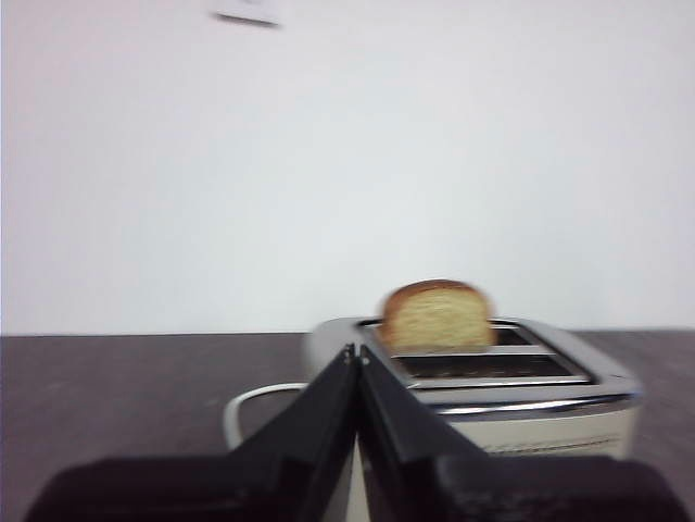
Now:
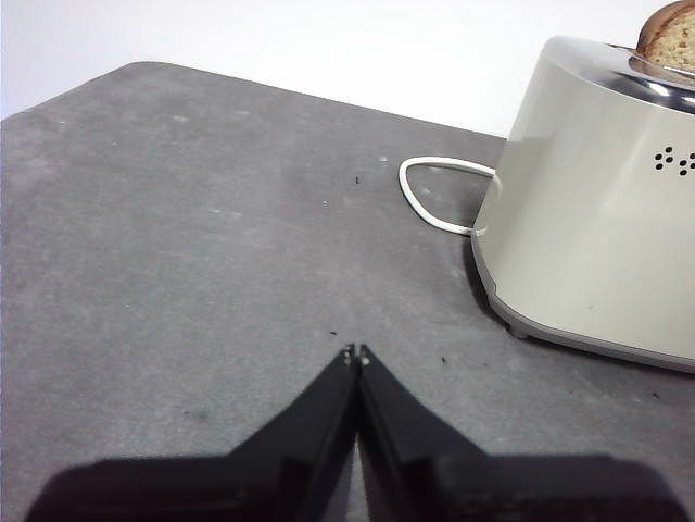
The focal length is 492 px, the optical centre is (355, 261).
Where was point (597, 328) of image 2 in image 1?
out of view
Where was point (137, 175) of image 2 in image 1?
out of view
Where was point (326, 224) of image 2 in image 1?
out of view
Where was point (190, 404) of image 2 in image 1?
out of view
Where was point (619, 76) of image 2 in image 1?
hidden
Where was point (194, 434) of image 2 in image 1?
out of view
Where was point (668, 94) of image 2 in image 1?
hidden
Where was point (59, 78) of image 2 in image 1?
out of view
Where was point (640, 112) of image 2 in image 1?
hidden
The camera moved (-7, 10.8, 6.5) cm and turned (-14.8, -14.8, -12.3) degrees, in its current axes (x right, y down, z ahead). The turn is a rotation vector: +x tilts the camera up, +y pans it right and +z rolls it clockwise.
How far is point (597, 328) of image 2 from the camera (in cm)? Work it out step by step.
Match in image 1: out of view, so can't triangulate
Depth by eye ≈ 32.2 cm
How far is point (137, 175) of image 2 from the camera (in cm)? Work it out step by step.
Match in image 1: out of view, so can't triangulate
Depth by eye ≈ 43.2 cm
